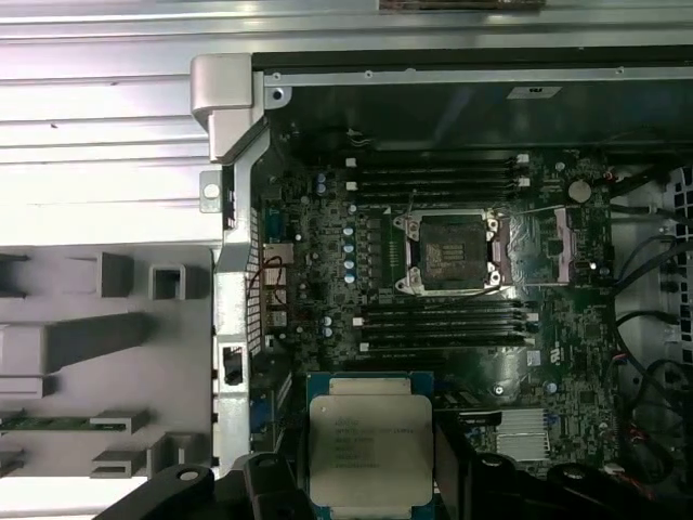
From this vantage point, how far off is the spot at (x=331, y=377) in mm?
148 millimeters.

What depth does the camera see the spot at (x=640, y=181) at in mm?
390 millimeters.

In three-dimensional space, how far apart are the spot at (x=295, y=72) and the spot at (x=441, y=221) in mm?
195 millimeters.

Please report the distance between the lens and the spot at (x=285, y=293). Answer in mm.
362 millimeters.

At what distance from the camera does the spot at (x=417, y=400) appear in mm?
145 millimeters.

